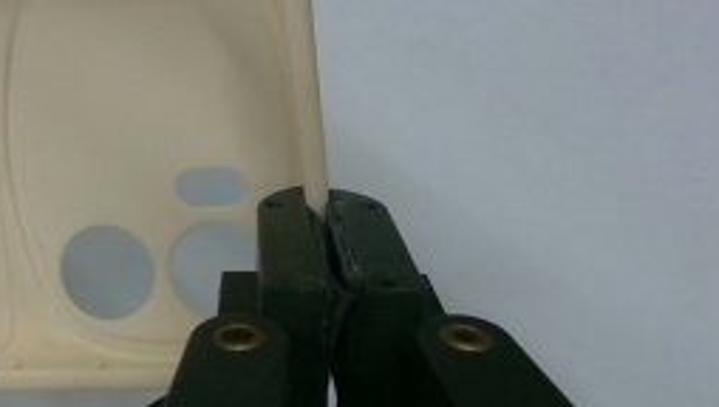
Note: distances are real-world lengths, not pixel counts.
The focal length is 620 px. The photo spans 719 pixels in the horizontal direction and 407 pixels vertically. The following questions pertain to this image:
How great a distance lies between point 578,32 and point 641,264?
9.8 cm

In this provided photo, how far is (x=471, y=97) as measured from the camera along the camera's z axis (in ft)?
0.788

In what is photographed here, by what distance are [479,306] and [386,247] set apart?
13.1 centimetres

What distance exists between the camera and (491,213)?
0.221 m

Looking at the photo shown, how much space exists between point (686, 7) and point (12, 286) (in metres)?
0.281

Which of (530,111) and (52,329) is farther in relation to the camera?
(530,111)

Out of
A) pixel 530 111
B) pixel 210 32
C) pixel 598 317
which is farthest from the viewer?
pixel 530 111

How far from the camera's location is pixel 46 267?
3.58 inches

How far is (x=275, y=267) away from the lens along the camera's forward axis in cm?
7.4

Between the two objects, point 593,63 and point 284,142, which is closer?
point 284,142

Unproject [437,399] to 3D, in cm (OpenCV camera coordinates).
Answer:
(0.8, 2.0, 6.5)

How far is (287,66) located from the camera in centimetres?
8.6

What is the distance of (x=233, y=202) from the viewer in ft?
0.296

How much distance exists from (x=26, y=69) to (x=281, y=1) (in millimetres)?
39

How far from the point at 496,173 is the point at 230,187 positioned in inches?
6.05

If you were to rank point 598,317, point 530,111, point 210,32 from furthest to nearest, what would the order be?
point 530,111
point 598,317
point 210,32

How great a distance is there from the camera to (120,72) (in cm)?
8.4

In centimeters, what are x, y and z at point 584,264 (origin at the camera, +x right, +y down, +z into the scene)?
(7.4, 2.0, 21.9)

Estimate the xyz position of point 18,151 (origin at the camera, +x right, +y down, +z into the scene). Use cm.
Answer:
(-5.2, -0.8, 8.7)

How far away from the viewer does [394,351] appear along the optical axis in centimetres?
7.5

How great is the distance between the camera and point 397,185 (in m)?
0.219

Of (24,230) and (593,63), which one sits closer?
(24,230)

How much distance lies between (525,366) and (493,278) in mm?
145
